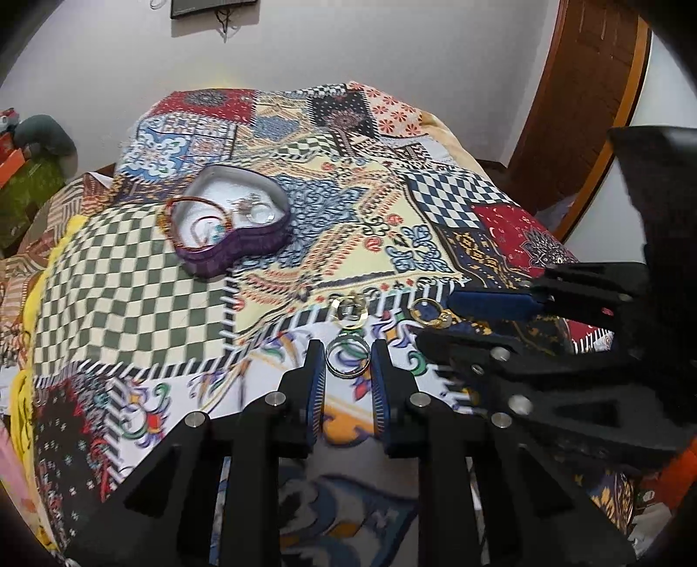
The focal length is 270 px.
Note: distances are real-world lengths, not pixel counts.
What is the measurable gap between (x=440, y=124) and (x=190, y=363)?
731 millimetres

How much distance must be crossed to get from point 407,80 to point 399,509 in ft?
5.552

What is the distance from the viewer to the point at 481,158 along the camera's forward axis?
1.815 m

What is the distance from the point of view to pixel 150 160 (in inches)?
12.77

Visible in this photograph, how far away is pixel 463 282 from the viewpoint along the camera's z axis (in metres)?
0.174

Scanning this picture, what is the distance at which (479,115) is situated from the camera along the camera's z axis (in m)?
1.473

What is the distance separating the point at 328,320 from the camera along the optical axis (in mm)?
143

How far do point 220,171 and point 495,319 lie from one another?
25.0 cm

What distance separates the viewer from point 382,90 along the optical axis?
1221 millimetres

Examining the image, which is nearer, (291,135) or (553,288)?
(553,288)

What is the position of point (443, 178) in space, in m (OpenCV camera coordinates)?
(0.114, -0.124, 0.292)

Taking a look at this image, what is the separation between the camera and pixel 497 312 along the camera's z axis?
13.4 centimetres

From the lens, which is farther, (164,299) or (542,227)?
(542,227)

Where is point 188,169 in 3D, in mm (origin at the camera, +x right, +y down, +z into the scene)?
(-254, -177, 341)

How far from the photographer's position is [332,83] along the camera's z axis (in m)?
1.119

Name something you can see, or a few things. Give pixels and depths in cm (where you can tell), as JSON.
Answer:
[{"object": "red bangle", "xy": [196, 205]}, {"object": "purple heart-shaped jewelry box", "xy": [262, 244], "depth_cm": 20.3}, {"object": "silver ring", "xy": [347, 358]}, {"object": "wooden door", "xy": [580, 109]}]

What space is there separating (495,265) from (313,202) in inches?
7.02
